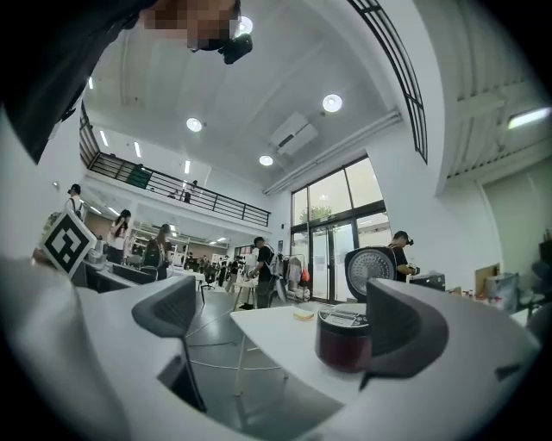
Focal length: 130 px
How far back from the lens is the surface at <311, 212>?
It's 490 cm away.

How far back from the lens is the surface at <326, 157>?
It's 418 cm away.

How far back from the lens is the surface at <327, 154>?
It's 411 cm away.

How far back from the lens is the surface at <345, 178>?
It's 402 cm away.

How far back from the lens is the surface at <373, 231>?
It's 297 cm away.

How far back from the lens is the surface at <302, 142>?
It's 413 cm away.

